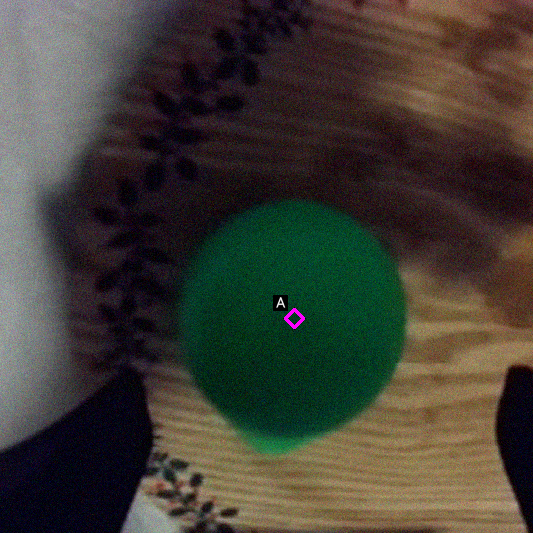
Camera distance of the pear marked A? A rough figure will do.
129 millimetres, roughly.

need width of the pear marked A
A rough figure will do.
I'd put it at 60 millimetres.

